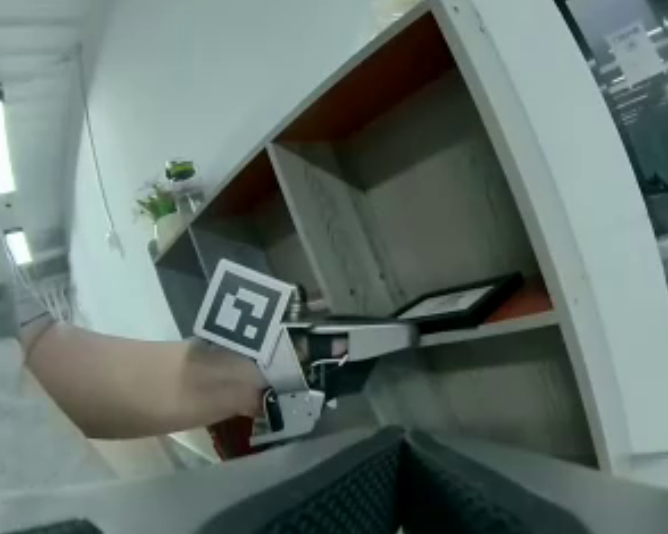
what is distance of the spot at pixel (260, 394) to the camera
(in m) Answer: Around 0.30 m.
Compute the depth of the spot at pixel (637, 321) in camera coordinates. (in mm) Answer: It's about 281 mm away.
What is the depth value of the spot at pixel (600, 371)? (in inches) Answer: Roughly 10 in.
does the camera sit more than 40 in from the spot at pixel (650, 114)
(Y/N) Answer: Y
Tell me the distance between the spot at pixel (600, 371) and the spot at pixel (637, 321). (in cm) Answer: roughly 10 cm
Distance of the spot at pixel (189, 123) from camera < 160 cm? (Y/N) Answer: Y
